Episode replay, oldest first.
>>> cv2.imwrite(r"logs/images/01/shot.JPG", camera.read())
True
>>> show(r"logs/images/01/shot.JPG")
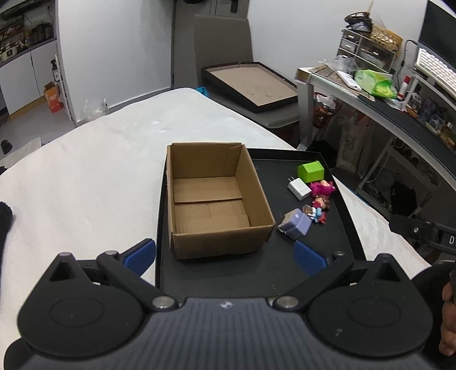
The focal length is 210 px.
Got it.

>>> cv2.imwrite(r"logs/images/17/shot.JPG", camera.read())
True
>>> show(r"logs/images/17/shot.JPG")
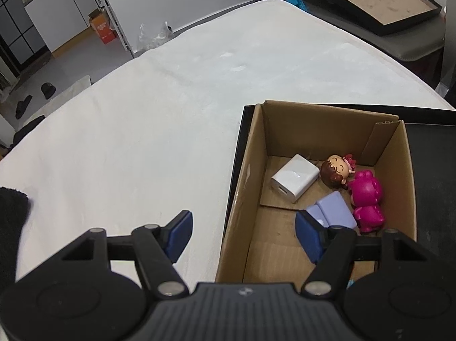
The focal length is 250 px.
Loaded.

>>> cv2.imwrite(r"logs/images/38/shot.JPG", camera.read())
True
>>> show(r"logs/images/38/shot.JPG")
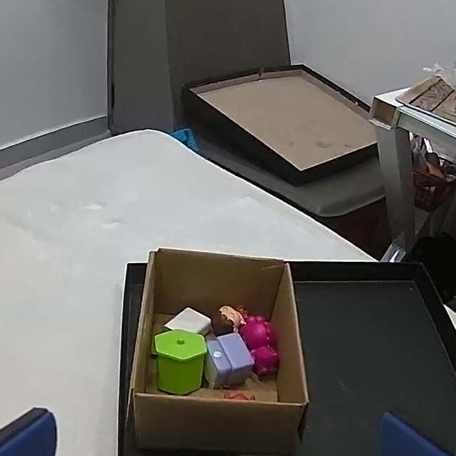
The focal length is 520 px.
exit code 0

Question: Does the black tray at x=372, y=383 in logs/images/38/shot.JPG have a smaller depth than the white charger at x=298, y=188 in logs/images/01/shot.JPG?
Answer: Nope.

